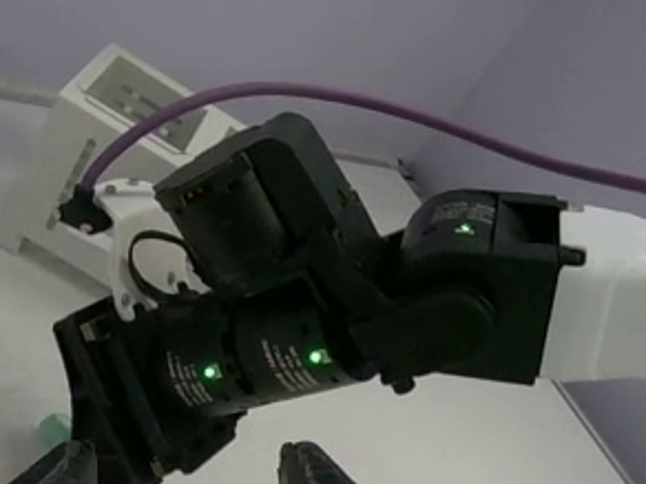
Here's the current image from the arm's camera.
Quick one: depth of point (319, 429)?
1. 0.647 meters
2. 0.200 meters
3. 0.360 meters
1

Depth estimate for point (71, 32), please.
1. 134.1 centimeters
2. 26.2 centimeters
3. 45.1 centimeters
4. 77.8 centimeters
4

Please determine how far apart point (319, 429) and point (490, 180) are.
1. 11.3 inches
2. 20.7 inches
2

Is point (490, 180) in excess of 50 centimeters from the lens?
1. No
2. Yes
2

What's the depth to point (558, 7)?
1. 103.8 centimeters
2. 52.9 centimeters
1

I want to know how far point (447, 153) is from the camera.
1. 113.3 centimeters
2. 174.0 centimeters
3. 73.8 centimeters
1

